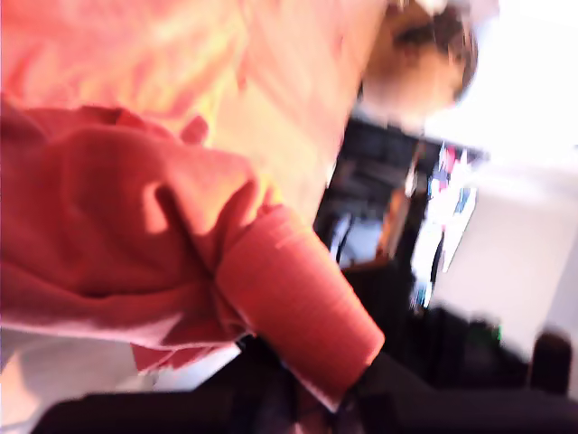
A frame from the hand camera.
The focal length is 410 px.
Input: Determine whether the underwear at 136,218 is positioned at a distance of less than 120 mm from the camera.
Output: Yes.
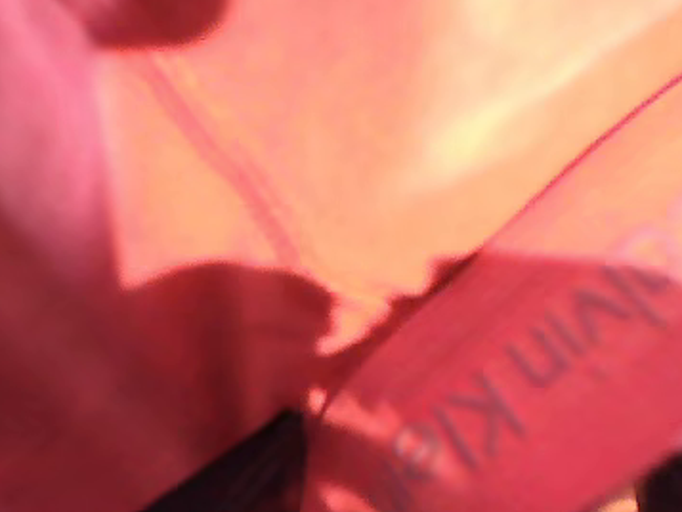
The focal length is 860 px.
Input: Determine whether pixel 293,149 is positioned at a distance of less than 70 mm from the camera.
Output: No.
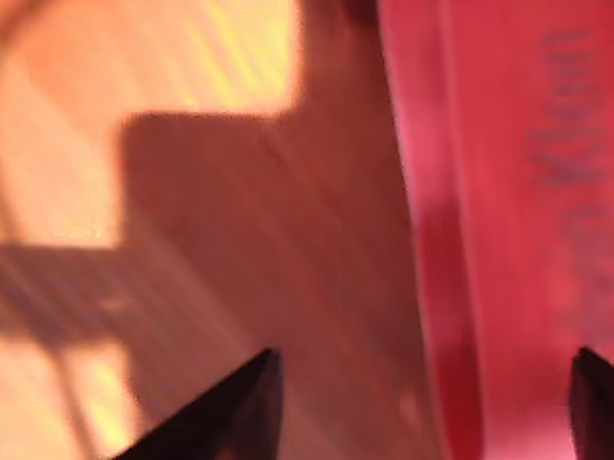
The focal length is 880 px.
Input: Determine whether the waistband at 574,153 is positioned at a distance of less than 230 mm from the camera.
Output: Yes.
